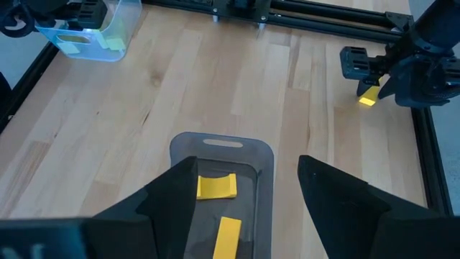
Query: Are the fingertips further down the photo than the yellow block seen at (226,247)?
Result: No.
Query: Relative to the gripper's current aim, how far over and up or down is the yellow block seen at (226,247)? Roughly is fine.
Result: 2 cm to the left and 21 cm down.
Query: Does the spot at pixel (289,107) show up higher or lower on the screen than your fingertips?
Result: Higher.
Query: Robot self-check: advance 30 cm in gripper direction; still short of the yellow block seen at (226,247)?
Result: No
